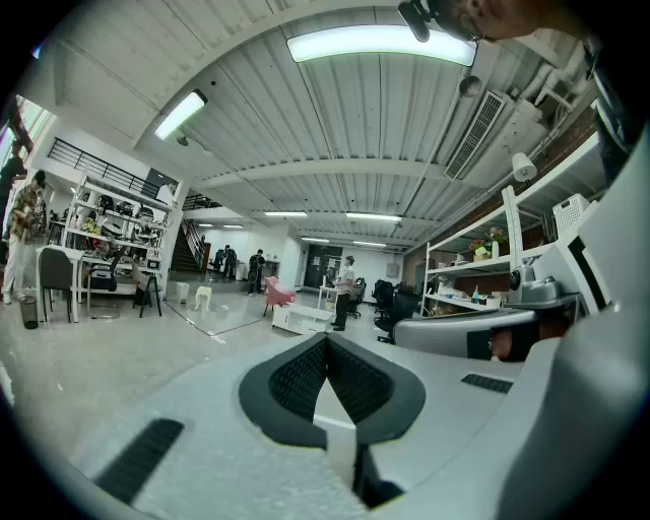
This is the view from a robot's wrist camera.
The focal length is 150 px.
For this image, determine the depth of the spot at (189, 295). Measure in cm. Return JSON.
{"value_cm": 306.5}

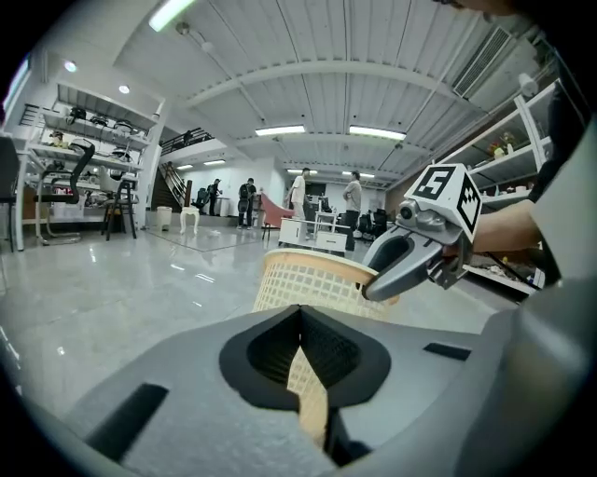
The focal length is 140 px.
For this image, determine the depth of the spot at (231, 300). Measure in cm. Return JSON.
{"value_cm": 56.8}

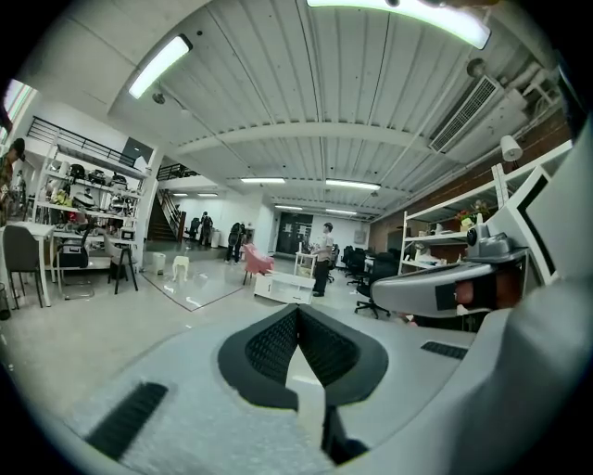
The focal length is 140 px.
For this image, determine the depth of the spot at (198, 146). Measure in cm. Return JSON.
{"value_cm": 230.1}

